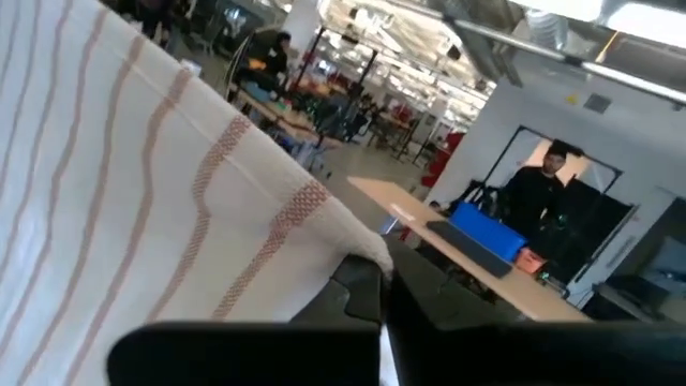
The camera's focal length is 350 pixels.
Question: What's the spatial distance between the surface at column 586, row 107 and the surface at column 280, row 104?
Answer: 3.62 m.

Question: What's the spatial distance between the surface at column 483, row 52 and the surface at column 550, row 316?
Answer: 3.88 m.

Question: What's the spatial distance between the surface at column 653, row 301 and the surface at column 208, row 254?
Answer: 3.72 m.

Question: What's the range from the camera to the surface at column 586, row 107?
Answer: 4.01 m.

